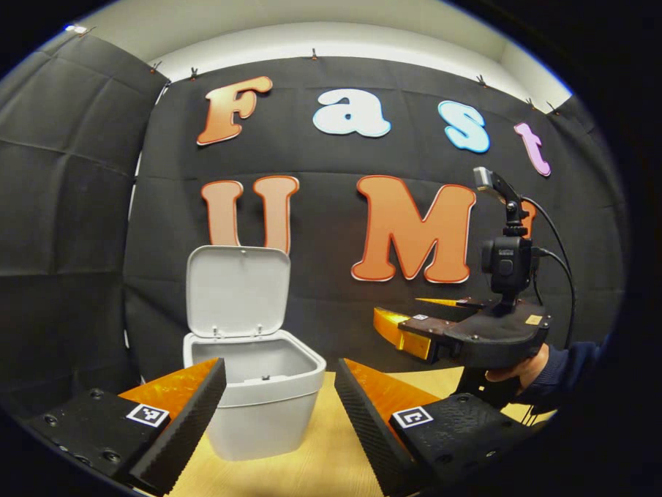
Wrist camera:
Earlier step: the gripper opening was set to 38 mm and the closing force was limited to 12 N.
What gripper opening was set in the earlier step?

It was 38 mm.

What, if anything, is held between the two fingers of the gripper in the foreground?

The gripper in the foreground is not holding anything.

How far off is the surface at 156,136 from whoever took this picture (millimeters)? Format: JSON

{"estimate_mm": 706}

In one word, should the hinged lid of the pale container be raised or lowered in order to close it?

Lowered

Find the distance between the bin at pixel 265,392 and the camera. Report lengths in millimeters. Format: JSON

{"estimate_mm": 285}

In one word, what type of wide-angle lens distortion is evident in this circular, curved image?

Fisheye

